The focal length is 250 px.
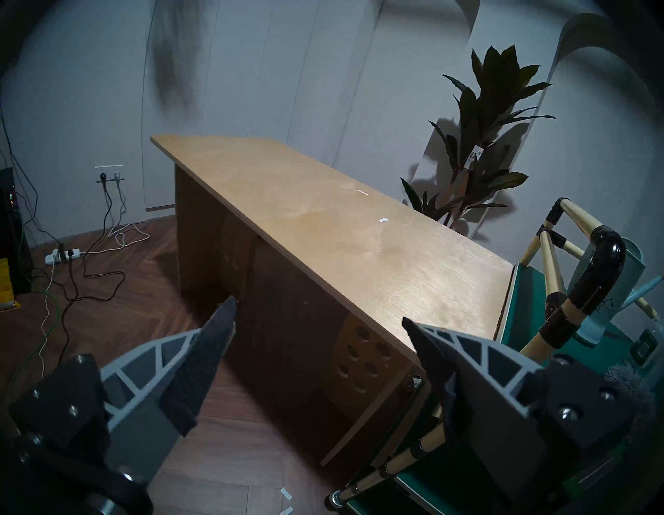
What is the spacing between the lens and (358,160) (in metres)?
2.053

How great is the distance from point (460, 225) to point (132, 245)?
2.046 meters

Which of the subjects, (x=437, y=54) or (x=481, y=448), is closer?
(x=481, y=448)

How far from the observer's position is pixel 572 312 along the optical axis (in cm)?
20.5

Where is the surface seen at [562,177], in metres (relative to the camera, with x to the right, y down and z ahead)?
(1.370, -0.453, 1.220)

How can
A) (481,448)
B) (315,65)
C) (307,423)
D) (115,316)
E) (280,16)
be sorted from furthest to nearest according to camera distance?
(315,65)
(280,16)
(115,316)
(307,423)
(481,448)

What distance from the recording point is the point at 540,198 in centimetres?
133.7

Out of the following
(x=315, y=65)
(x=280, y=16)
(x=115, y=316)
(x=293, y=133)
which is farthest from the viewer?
(x=293, y=133)

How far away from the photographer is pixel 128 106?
1224 millimetres

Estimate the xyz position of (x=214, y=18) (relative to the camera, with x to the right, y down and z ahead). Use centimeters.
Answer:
(-68.5, -145.6, 125.3)

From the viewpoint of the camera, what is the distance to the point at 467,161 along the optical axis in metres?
1.263

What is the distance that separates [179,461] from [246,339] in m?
0.554

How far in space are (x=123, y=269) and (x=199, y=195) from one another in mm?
687

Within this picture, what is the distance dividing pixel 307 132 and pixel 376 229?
1.771 m

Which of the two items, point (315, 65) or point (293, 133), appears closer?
point (315, 65)

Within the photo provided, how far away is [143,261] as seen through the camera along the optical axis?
53.71 inches

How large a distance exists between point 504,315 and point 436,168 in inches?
51.63

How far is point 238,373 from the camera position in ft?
3.246

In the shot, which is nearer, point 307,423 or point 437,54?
point 307,423

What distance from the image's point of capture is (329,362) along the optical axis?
0.938 meters

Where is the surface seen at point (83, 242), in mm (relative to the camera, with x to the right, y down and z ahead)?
(-1499, -79, 1320)

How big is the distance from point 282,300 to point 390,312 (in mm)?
1096

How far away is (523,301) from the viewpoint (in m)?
0.485
